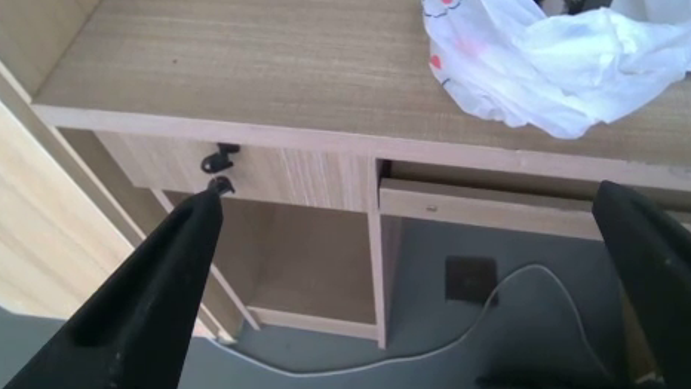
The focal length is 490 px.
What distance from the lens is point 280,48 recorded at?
0.484 metres

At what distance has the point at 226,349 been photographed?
104.3 cm

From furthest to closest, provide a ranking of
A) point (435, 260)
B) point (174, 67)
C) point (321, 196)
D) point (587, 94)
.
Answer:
point (435, 260)
point (321, 196)
point (174, 67)
point (587, 94)

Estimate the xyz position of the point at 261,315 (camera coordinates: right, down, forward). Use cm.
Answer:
(-17.3, 25.2, 99.6)

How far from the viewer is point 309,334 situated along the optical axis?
1.049m

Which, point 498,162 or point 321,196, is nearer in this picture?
point 498,162

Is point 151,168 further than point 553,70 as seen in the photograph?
Yes

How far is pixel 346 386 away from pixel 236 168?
643mm

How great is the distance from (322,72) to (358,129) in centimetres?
8.0

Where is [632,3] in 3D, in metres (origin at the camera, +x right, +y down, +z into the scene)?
(0.256, -0.170, 0.432)

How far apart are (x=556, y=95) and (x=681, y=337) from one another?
288 millimetres

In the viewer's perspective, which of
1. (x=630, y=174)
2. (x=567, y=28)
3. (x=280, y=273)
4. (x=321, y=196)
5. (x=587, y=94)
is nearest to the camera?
(x=567, y=28)

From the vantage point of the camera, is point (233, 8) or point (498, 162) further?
point (233, 8)

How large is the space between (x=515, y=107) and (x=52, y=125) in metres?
0.440

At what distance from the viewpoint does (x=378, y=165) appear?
1.588ft

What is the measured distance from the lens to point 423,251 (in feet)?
3.752

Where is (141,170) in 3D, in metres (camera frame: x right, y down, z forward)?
(-0.229, -0.026, 0.553)

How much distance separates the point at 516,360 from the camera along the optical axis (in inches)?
38.68

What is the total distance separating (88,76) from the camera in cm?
47.9

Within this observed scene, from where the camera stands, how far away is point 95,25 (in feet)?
1.714

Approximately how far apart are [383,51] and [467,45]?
11.7 centimetres

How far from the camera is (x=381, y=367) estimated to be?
3.269 feet

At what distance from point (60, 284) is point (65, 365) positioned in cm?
91.6
